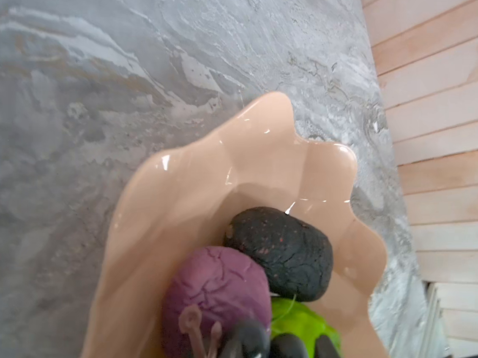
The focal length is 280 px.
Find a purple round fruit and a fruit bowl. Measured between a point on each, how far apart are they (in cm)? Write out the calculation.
Purple round fruit: pixel (219, 281), depth ≈ 13.8 cm
Fruit bowl: pixel (253, 164), depth ≈ 19.6 cm
Difference in the image plane ≈ 5.9 cm
Depth difference = 19.6 − 13.8 = 5.8 cm
Total distance = √(difference in the image plane² + depth difference²) = √(5.9² + 5.8²) = 8.3 cm
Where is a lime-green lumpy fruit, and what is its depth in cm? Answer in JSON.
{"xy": [295, 320], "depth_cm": 16.8}
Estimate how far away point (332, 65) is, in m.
0.385
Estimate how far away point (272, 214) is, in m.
0.180
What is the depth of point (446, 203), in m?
0.608
